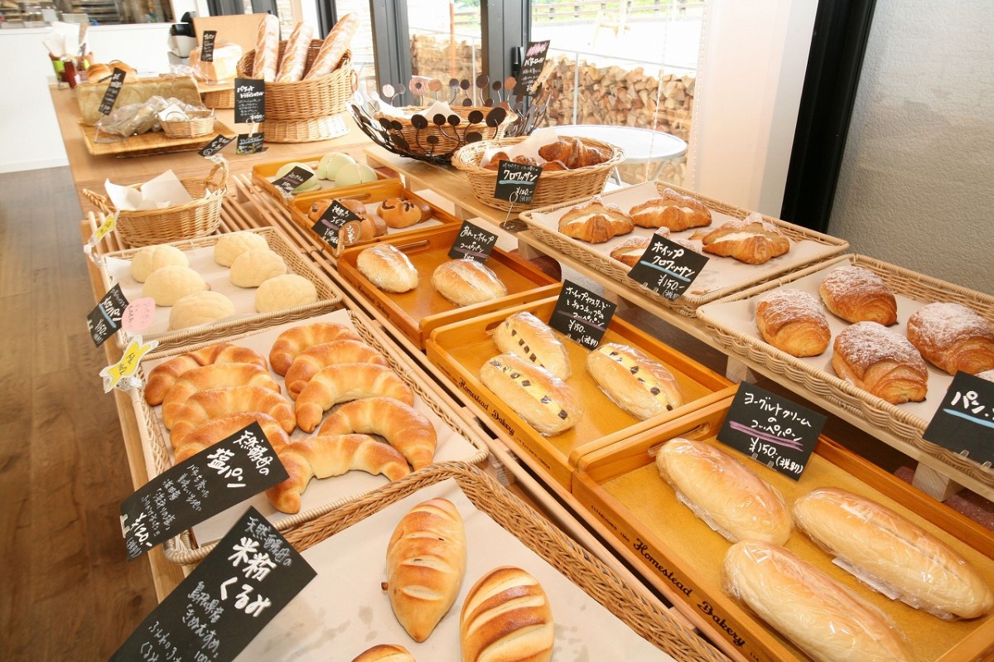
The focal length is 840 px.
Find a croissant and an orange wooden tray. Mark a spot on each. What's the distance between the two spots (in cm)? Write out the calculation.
Croissant: at (331, 464), depth ~ 78.9 cm
Orange wooden tray: at (596, 406), depth ~ 86.8 cm
Difference across the image ~ 26.3 cm
Depth difference = 86.8 - 78.9 = 7.9 cm
Distance = sqrt(difference across the image**2 + depth difference**2) = sqrt(26.3**2 + 7.9**2) = 27.5 cm
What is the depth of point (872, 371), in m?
0.74
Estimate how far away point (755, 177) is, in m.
1.23
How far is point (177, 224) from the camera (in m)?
1.30
